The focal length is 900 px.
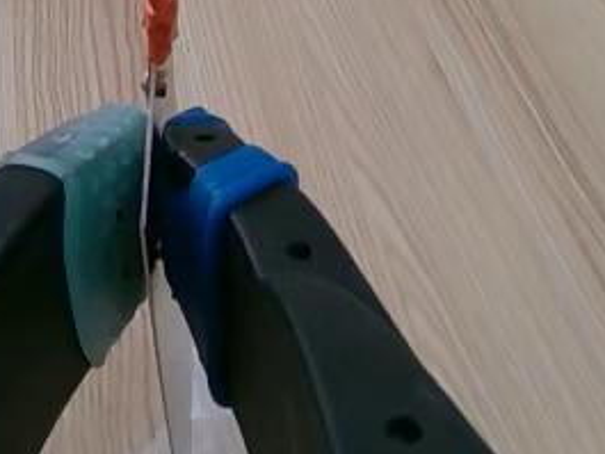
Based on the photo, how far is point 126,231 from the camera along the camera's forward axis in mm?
117

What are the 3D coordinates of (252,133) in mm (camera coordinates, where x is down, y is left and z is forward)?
(-47, 26, 449)

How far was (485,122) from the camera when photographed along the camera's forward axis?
45.6 cm

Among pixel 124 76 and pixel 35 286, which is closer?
pixel 35 286

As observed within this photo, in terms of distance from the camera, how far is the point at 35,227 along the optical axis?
9.3 cm

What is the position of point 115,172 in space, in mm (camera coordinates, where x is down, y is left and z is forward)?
(-7, 24, 111)

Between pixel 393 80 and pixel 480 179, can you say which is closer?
pixel 480 179

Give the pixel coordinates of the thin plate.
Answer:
[174, 436]

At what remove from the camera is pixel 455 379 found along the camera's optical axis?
37.8cm

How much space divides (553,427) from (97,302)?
0.29m

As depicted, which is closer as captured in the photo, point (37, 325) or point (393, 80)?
point (37, 325)

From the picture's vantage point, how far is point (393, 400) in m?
0.07

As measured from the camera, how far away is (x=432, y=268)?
40.8 cm

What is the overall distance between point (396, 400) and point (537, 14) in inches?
18.37

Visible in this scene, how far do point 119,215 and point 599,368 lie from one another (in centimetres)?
31.0

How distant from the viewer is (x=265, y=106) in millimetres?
459

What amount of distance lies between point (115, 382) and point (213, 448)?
0.05 metres

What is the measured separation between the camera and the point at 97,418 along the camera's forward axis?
36.5 centimetres
